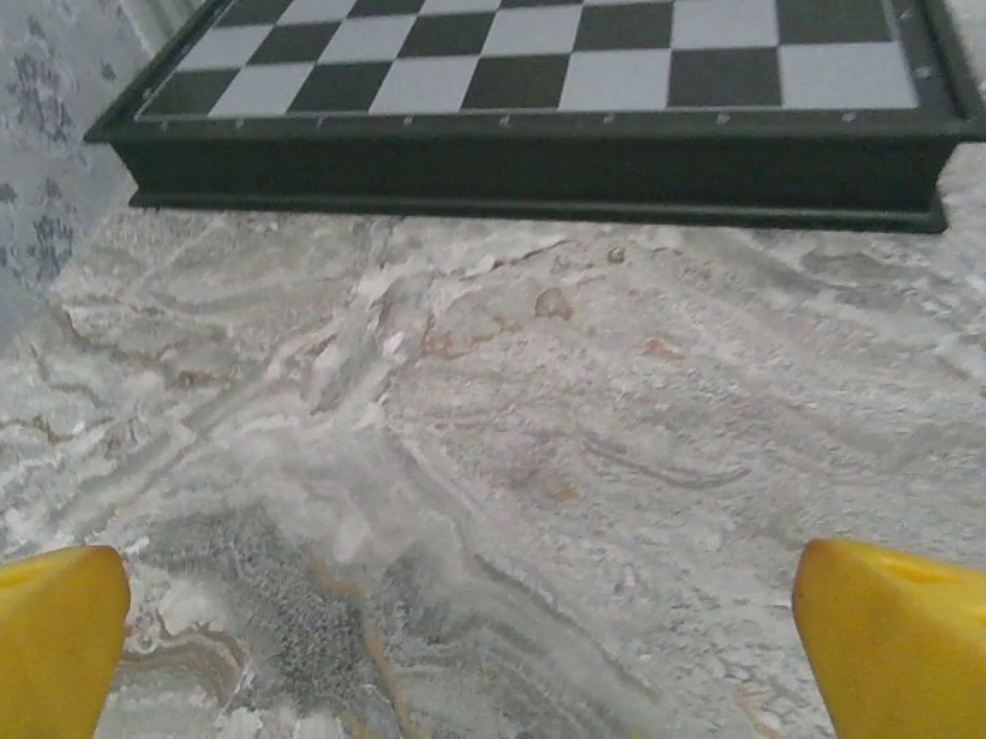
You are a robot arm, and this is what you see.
Q: how far is the black-and-white chequered board located at (575, 71) away from the gripper tips
Roughly is fine. Reply in plain English.
A: That's about 23 cm.
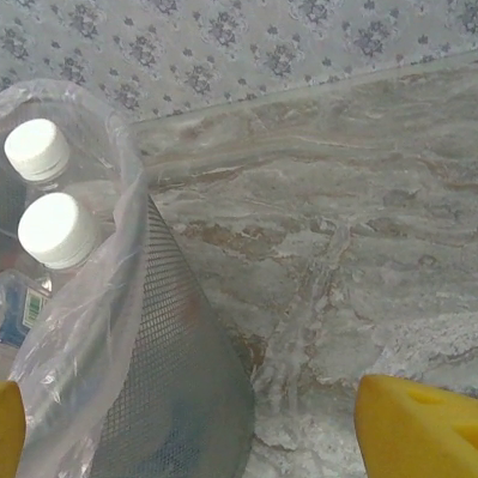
Q: how far is the grey bin located at (183, 332) away from the gripper tips
Roughly is fine. Reply in plain English.
A: That's about 16 cm.
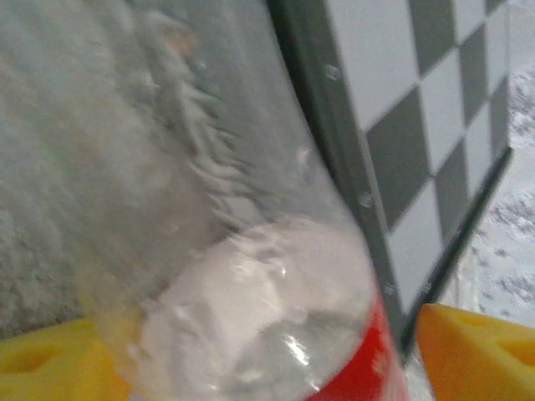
Q: how far is the chequered board located at (417, 126) away from the gripper tips
Roughly is fine. Reply in plain English.
A: That's about 8 cm.
